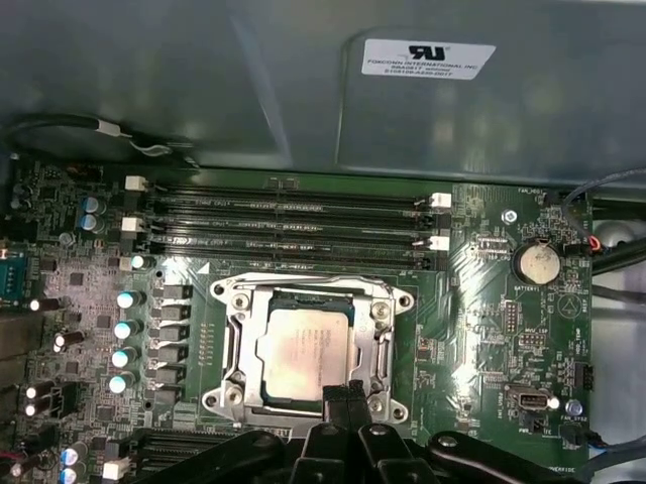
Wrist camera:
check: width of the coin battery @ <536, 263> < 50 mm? Yes
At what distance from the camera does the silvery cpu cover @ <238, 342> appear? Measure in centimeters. Looking through the camera, the silvery cpu cover @ <238, 342> is about 19.7 cm away.
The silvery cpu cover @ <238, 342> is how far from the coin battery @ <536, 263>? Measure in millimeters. The distance of the coin battery @ <536, 263> from the silvery cpu cover @ <238, 342> is about 153 mm.
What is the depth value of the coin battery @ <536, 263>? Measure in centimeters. Seen from the camera, the coin battery @ <536, 263> lies at a depth of 19.8 cm.
